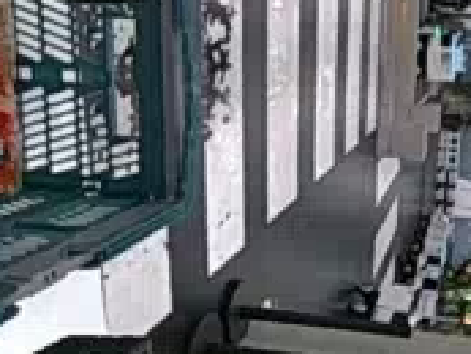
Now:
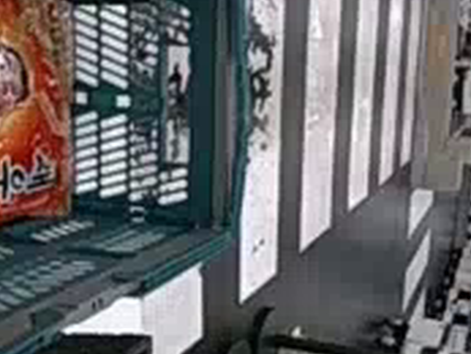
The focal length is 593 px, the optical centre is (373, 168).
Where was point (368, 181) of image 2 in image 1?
[334, 150]
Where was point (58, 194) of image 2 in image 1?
[7, 171]
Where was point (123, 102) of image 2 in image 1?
[70, 76]
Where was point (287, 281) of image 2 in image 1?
[255, 253]
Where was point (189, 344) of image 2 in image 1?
[158, 319]
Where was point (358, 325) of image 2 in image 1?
[328, 294]
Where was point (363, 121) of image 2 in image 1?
[327, 90]
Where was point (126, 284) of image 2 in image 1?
[80, 256]
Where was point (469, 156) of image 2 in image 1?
[435, 123]
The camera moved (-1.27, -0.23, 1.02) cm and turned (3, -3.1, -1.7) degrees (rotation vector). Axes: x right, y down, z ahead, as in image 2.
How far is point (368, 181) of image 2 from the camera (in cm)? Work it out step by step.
Same point in image 1: (334, 150)
Lens distortion: small
With the camera's turn undone = (334, 150) rotated by (-3, 3.1, 1.7) degrees = (366, 180)
Shift in x = 366 - 368 = -2 px, too small to triangulate
Estimated depth ≈ 469.6 cm
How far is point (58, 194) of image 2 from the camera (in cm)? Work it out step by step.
Same point in image 1: (7, 171)
Lens distortion: small
With the camera's turn undone = (7, 171) rotated by (-3, 3.1, 1.7) degrees = (49, 191)
Shift in x = 49 - 58 = -9 px, too small to triangulate
Estimated depth ≈ 42.5 cm
